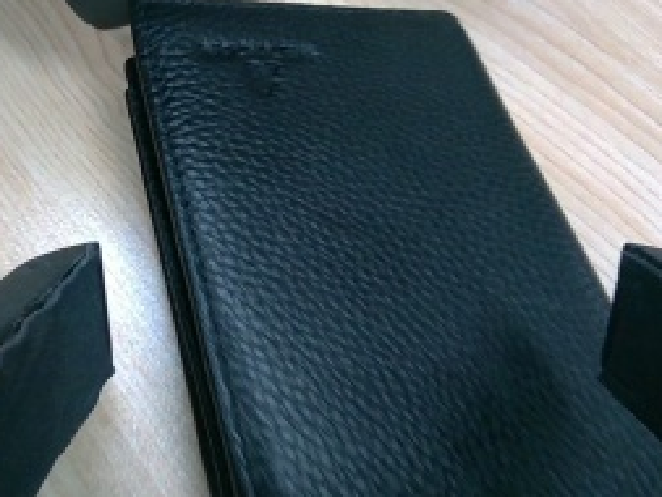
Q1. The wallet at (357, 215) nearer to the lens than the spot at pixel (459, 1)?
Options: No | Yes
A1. Yes

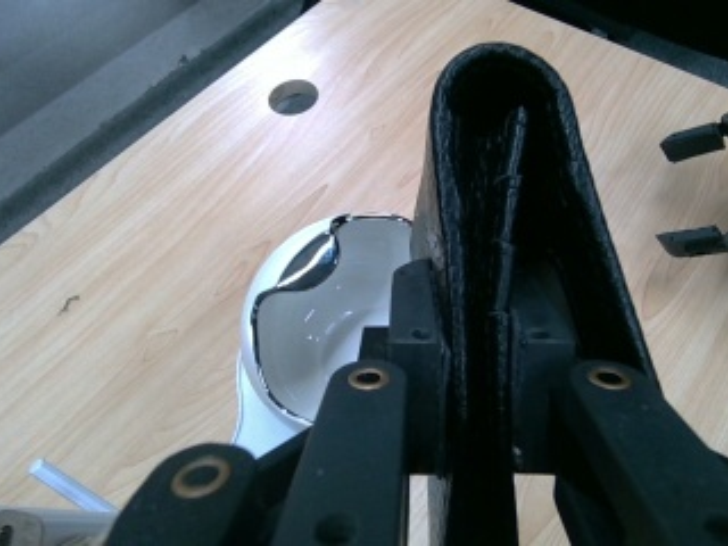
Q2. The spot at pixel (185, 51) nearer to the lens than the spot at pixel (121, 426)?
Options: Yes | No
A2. No

